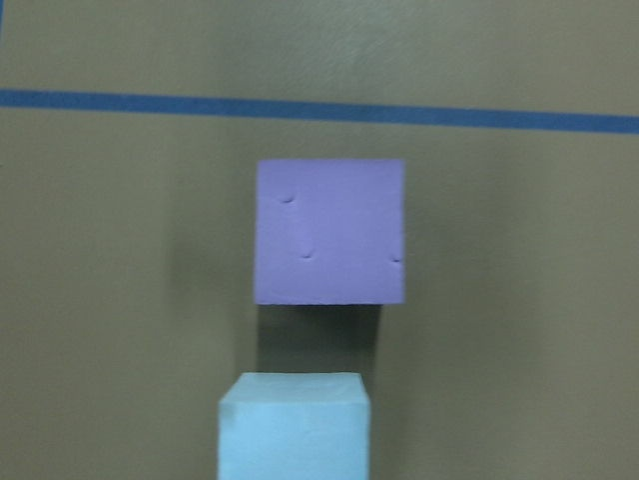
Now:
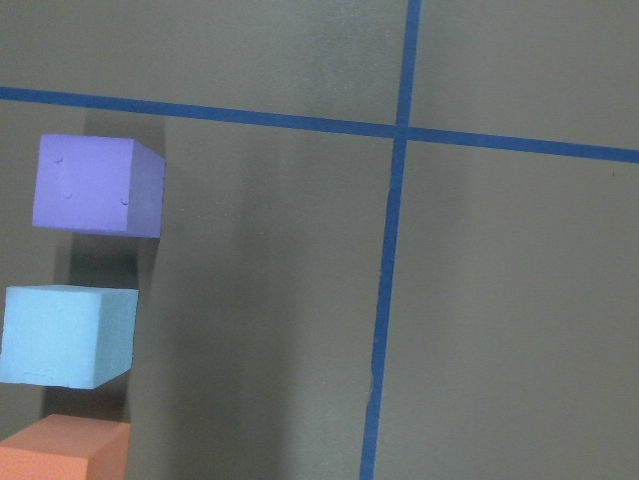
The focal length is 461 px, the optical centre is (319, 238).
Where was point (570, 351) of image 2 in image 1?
out of view
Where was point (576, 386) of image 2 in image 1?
out of view
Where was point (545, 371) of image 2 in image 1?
out of view
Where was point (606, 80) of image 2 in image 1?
out of view
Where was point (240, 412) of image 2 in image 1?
out of view
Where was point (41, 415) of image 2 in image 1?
out of view
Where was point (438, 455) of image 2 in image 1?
out of view
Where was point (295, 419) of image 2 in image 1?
out of view
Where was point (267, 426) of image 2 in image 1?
out of view
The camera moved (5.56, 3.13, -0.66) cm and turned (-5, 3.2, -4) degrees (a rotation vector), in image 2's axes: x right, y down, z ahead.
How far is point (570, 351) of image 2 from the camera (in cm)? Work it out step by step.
In image 1: out of view, so can't triangulate
Depth ≈ 34.7 cm
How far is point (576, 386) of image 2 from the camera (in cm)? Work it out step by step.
In image 1: out of view, so can't triangulate
Depth ≈ 34.6 cm
